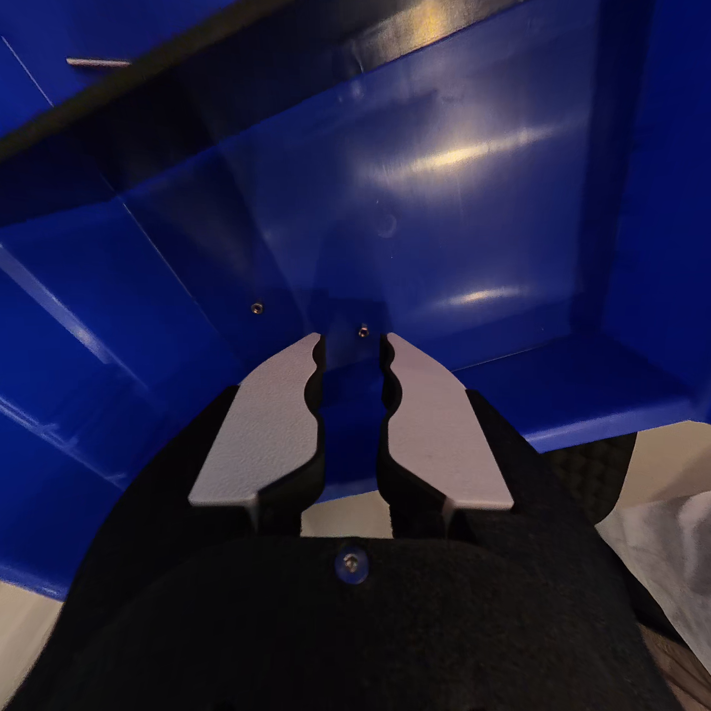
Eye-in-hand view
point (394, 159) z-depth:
11 cm
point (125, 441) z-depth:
9 cm
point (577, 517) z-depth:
6 cm
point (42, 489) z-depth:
7 cm
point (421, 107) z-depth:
10 cm
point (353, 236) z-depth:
12 cm
